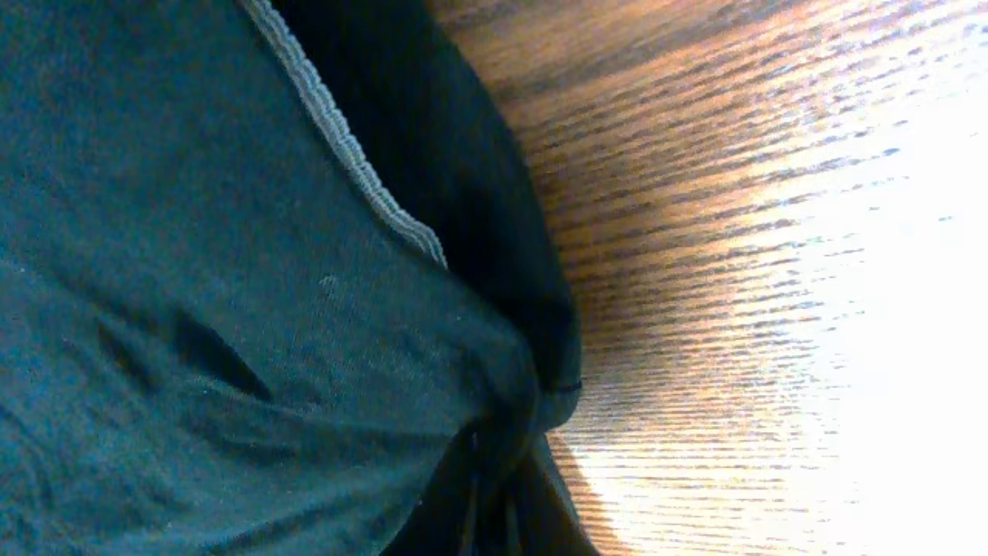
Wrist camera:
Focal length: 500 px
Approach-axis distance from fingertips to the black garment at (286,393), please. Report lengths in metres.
About 0.016 m.
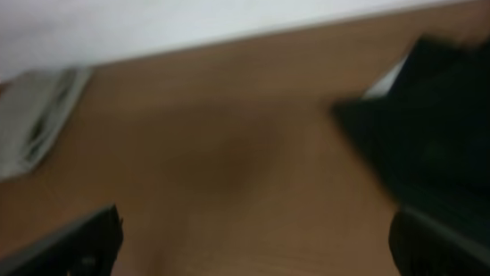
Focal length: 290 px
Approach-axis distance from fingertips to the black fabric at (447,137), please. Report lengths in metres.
About 0.238 m.
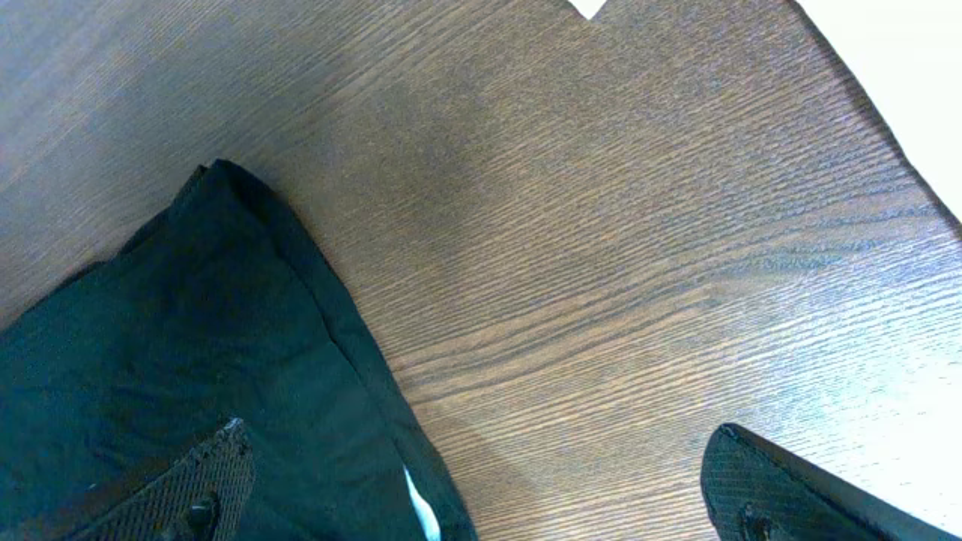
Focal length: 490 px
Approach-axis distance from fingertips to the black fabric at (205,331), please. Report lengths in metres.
About 0.194 m.
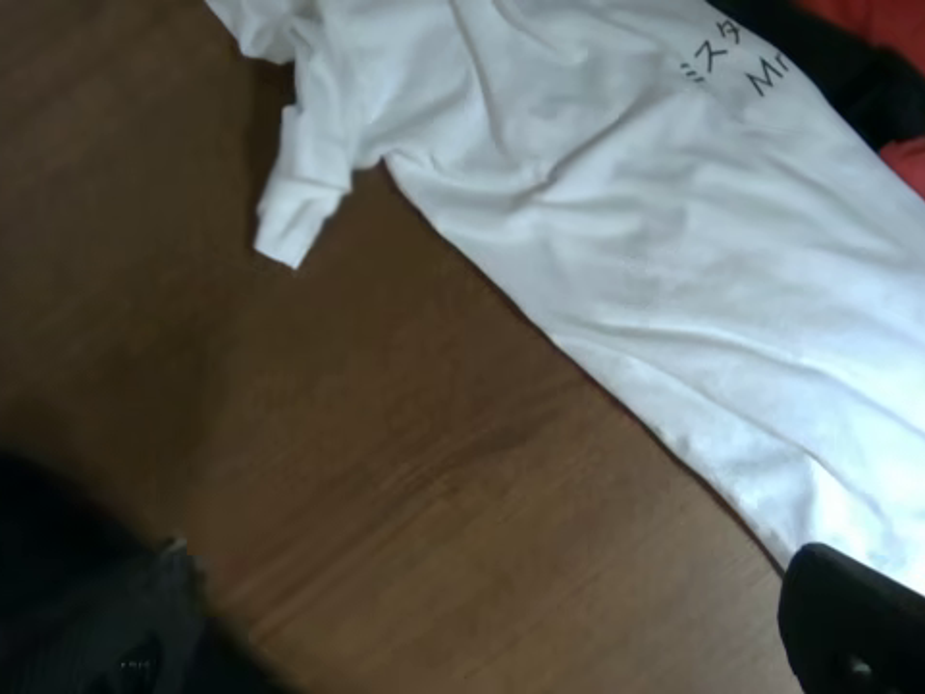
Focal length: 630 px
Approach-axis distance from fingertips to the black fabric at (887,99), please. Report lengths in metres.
About 0.268 m.
